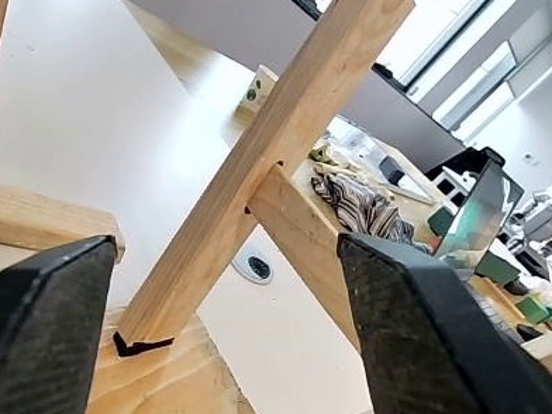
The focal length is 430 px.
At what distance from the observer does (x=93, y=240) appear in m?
0.091

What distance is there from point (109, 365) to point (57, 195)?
0.155m

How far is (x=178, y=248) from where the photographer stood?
213mm

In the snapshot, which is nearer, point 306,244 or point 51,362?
point 51,362

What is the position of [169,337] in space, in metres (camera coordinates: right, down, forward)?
(-0.062, 0.076, 0.241)

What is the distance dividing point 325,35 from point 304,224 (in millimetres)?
82

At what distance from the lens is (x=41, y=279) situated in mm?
65

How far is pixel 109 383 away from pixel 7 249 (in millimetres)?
109

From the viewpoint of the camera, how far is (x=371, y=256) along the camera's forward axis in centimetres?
8.8

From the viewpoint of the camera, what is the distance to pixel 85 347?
0.080 metres

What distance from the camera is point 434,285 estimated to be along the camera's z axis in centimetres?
7.2

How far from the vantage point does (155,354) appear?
0.238 m

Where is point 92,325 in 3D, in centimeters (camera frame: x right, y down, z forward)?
(-3.8, 2.5, 8.4)

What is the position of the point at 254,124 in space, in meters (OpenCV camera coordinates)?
(-0.011, -0.039, 0.205)

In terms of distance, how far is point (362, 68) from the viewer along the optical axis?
0.214m

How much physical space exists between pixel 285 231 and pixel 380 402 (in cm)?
12.4

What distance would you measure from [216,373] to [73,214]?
0.145 m

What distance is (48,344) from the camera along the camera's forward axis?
6.4 cm

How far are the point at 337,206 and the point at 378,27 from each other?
61.4 cm
